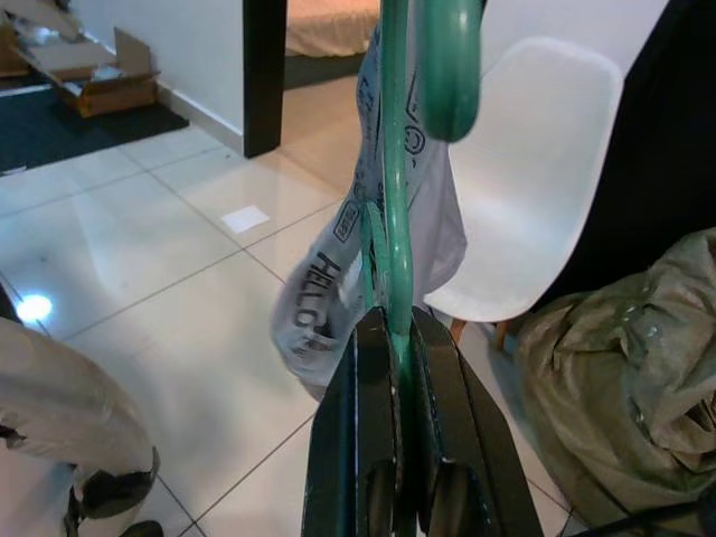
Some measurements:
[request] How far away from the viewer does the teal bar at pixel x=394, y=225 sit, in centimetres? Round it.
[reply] The teal bar at pixel x=394, y=225 is at a depth of 9 centimetres.
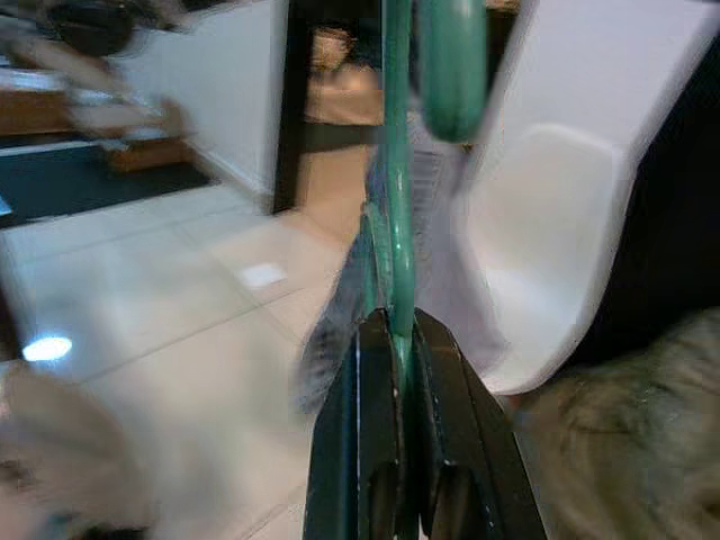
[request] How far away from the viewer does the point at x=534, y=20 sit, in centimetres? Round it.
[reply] The point at x=534, y=20 is at a depth of 98 centimetres.
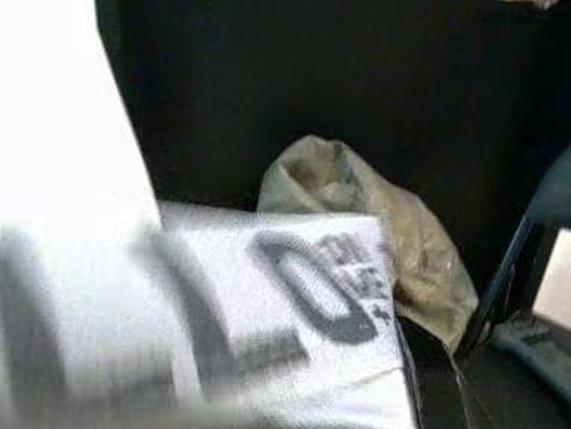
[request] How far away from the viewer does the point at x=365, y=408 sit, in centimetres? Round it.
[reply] The point at x=365, y=408 is at a depth of 8 centimetres.
